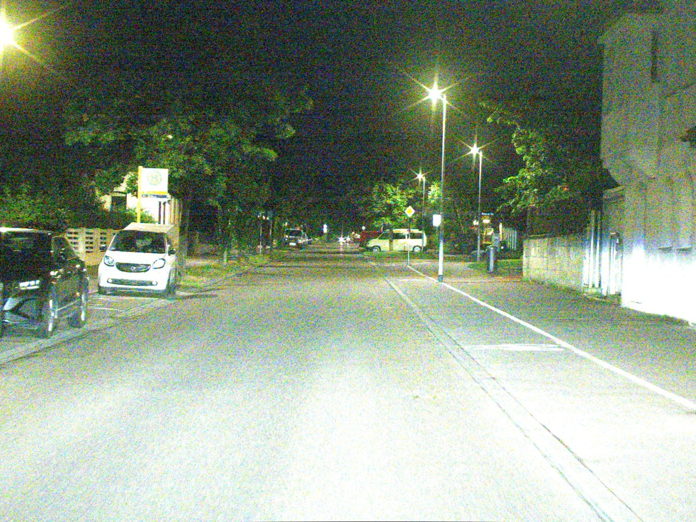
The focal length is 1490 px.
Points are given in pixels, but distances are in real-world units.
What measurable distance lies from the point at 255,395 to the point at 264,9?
31.5m

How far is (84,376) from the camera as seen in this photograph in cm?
1533

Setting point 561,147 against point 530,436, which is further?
point 561,147

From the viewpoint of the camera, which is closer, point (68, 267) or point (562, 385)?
point (562, 385)

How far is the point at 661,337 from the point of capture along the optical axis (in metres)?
21.5

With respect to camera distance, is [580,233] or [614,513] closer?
[614,513]

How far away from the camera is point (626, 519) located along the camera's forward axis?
26.0 feet

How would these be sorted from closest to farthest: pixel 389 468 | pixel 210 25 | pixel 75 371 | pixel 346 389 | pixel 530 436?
pixel 389 468, pixel 530 436, pixel 346 389, pixel 75 371, pixel 210 25

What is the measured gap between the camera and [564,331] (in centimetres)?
2258

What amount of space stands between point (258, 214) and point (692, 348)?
173ft

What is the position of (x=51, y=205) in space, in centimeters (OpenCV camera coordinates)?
(-877, -164, 4422)

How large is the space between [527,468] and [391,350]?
960 cm

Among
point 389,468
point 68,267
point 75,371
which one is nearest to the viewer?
point 389,468

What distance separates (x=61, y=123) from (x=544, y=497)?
1642 inches

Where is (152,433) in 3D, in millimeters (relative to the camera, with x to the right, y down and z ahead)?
(-1457, 1274, 11127)

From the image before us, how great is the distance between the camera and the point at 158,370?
1602 cm

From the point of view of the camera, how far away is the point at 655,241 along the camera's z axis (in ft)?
98.1

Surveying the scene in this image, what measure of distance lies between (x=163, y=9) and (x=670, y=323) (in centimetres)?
2402

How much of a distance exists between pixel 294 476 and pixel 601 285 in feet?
89.6

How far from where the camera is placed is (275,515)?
8031mm

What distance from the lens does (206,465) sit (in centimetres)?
979

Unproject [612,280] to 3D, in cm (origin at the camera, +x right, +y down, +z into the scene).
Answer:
(636, 48, 3581)

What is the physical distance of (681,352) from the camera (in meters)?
19.0
